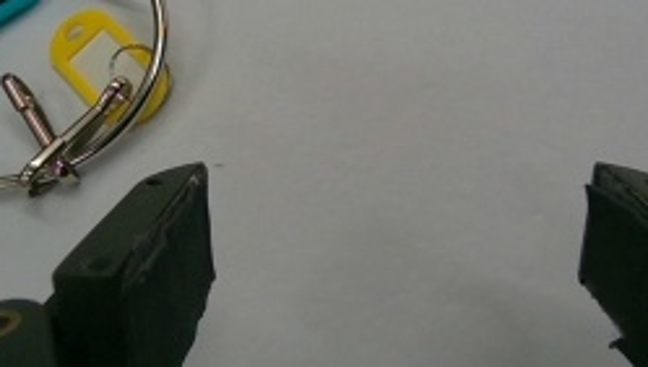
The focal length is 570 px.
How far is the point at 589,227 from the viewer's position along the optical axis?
0.302 feet

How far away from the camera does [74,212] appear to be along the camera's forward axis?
0.476 ft

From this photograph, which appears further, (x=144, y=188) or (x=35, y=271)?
(x=35, y=271)

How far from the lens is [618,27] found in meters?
0.163

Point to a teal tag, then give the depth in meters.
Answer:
[1,14], 0.180 meters

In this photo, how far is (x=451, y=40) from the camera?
0.165 meters

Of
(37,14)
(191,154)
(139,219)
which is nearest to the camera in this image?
(139,219)

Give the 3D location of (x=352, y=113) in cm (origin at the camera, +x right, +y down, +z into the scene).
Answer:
(0.8, -1.9, 15.4)

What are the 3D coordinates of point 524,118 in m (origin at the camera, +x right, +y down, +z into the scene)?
(0.054, -0.017, 0.149)

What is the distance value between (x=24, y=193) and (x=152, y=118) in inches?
1.47

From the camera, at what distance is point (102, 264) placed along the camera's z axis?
0.217 feet

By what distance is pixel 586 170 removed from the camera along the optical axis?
139 mm

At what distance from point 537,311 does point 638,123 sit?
0.202 feet

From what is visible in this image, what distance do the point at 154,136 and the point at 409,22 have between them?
82 mm

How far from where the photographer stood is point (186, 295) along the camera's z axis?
8.3 cm

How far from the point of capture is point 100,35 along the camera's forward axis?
169 millimetres

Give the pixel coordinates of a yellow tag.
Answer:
(100, 50)

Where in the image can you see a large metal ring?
[19, 50]

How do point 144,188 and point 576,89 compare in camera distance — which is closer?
point 144,188

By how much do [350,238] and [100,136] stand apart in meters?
0.071
